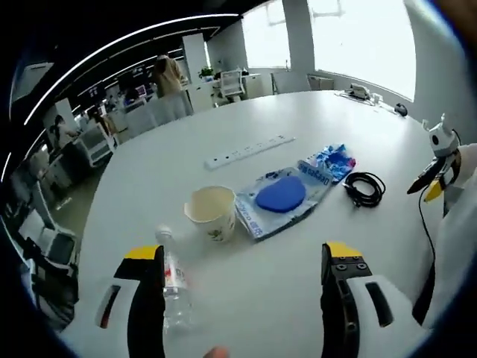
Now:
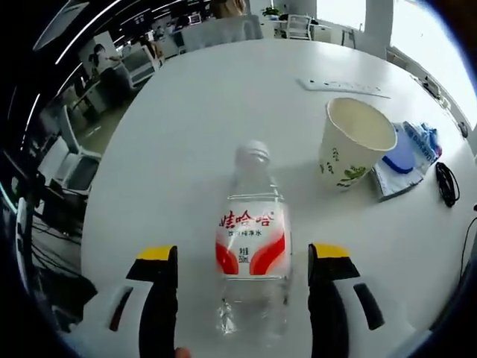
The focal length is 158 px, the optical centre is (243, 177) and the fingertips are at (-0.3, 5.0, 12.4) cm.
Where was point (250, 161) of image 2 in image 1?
[162, 238]
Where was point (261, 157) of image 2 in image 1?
[166, 235]
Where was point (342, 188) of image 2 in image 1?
[219, 241]
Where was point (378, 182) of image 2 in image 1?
[249, 230]
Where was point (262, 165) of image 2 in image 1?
[168, 239]
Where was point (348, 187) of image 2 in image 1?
[223, 240]
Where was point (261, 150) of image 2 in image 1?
[166, 231]
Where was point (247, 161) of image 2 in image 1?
[160, 238]
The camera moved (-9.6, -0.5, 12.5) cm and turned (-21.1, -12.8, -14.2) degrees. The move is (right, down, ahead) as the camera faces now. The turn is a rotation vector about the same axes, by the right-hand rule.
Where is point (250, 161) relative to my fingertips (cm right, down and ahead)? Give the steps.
Same point in image 1: (162, 238)
Lens distortion: too large to triangulate
Depth ~ 13.0 cm
Right of the camera = (x - centre x) * depth / focal length = (250 - 243) * 13.0 / 158 = 0.6 cm
Down from the camera = (y - centre y) * depth / focal length = (161 - 177) * 13.0 / 158 = -1.3 cm
Offset = (right, down, depth) - fingertips = (0.6, -1.3, 13.0) - (-0.3, 5.0, 12.4) = (0.9, -6.3, 0.6) cm
Between the fingers? no
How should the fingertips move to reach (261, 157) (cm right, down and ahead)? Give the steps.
Same point in image 1: (166, 235)
Lens distortion: too large to triangulate
Depth ~ 13.4 cm
Right of the camera = (x - centre x) * depth / focal length = (261 - 243) * 13.4 / 158 = 1.5 cm
Down from the camera = (y - centre y) * depth / focal length = (157 - 177) * 13.4 / 158 = -1.7 cm
Offset = (right, down, depth) - fingertips = (1.5, -1.7, 13.4) - (-0.3, 5.0, 12.4) = (1.8, -6.7, 1.0) cm
Between the fingers? no
